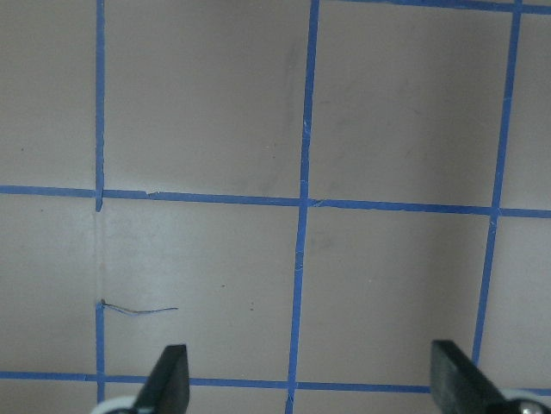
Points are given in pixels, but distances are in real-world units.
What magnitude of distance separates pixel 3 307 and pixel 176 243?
232mm

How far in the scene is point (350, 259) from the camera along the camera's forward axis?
0.503 metres

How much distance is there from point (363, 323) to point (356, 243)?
0.346ft

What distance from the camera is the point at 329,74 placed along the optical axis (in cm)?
46.9

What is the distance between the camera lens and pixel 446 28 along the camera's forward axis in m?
0.464

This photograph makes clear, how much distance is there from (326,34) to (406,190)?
207 mm

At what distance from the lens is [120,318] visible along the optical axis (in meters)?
0.505

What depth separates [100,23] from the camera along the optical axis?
0.455 m

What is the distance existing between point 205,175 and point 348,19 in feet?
0.808

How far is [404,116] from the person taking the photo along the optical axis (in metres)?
0.478

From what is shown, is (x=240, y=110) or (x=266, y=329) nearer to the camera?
(x=240, y=110)

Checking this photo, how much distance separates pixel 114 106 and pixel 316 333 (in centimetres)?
37.3

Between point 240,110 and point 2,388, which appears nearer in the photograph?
point 240,110

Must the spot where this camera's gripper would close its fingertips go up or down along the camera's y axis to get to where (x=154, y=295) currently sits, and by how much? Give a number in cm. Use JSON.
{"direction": "down", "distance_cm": 5.2}

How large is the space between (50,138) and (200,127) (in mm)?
178

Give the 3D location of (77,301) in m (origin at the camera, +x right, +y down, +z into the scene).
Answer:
(-0.250, 0.117, 0.500)

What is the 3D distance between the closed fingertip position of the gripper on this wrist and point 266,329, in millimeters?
368

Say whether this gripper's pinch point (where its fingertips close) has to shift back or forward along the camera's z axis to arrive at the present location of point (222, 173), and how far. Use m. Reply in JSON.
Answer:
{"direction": "forward", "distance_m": 0.323}

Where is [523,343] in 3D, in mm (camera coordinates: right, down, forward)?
(325, 178, 524)

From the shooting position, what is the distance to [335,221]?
0.495 m

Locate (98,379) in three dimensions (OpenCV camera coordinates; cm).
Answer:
(-23.0, 22.1, 51.6)

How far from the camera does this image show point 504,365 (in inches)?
20.79

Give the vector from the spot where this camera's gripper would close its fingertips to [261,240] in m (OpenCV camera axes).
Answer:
(-0.031, -0.018, 0.336)

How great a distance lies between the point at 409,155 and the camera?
48.5 cm
